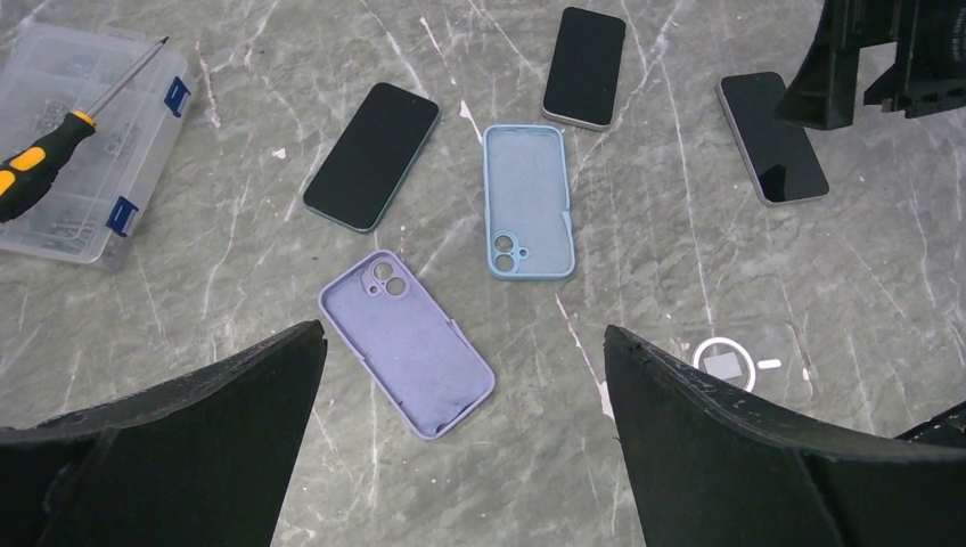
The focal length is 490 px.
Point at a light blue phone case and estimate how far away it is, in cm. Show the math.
Position in the image: (524, 158)
Opposite edges: (486, 205), (569, 199)
Size in the image = sqrt((569 - 486)^2 + (205 - 199)^2) = 83 px
Physical size: about 7.6 cm
Depth = focal length * physical size / size in the image = 490 * 7.6 / 83 = 44.9 cm
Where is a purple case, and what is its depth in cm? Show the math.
Position in the image: (431, 373)
Opposite edges: (350, 269), (465, 417)
Size in the image = sqrt((465 - 350)^2 + (417 - 269)^2) = 187 px
Physical size: about 15.6 cm
Depth = focal length * physical size / size in the image = 490 * 15.6 / 187 = 40.9 cm
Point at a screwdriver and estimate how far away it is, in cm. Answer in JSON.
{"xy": [29, 171], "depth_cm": 35.6}
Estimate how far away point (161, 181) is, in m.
0.434
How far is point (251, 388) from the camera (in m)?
0.104
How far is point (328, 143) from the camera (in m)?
0.458
